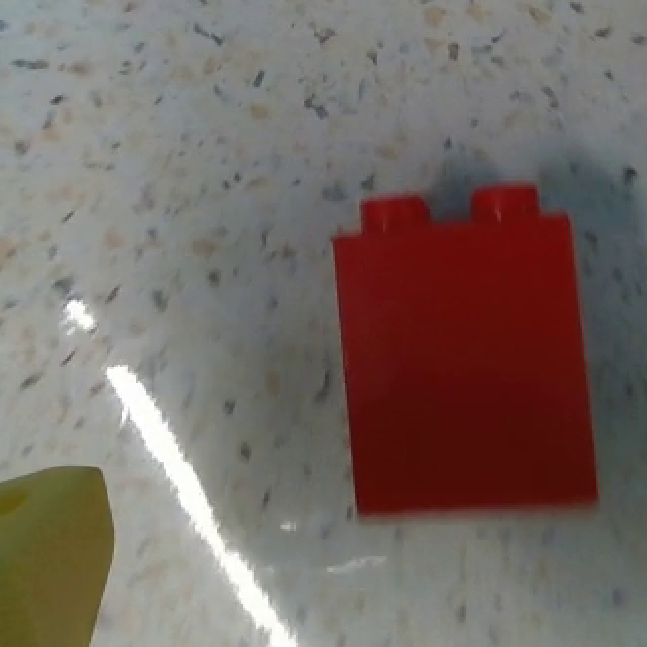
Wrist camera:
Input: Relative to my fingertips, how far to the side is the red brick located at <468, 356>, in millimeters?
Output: Close to 11 millimeters right.
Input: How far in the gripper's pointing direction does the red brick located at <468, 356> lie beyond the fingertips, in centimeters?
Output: The red brick located at <468, 356> is 1.6 centimeters ahead.
